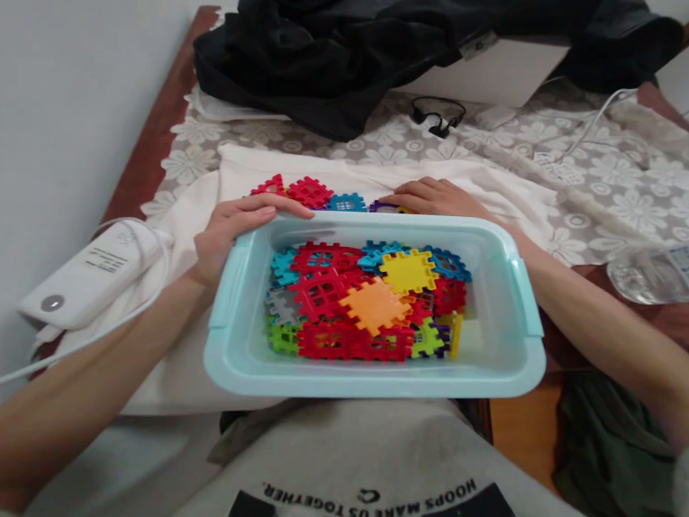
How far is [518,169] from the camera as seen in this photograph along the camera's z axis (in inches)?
16.35

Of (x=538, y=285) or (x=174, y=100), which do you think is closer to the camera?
(x=538, y=285)

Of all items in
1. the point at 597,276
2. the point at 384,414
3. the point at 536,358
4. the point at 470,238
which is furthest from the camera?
the point at 384,414

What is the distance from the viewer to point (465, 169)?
402 millimetres

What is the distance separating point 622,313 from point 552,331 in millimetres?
75

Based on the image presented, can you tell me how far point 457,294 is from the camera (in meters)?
0.307

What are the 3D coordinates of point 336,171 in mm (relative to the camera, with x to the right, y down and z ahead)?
(-11, -165, 392)

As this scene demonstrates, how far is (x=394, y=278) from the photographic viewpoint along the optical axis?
272 millimetres

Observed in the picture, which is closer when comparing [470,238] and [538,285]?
[470,238]

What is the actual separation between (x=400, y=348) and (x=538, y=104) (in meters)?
0.630

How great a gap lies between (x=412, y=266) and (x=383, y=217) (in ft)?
0.232

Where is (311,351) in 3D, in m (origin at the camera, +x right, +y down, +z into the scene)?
(-0.029, 0.111, 0.279)

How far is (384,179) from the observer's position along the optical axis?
1.292ft

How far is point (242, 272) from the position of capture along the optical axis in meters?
0.235

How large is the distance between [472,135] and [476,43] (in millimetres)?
161

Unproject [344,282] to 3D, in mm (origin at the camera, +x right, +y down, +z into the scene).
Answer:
(1, 28, 264)

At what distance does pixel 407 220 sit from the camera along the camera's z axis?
0.820 ft

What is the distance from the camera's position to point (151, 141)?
17.08 inches

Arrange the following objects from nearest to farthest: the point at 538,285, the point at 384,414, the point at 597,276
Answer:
the point at 538,285, the point at 597,276, the point at 384,414

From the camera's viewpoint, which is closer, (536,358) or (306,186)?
(536,358)

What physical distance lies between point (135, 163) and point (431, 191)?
434mm

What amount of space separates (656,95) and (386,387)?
93.8 cm

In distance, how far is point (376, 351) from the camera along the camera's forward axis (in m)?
0.279
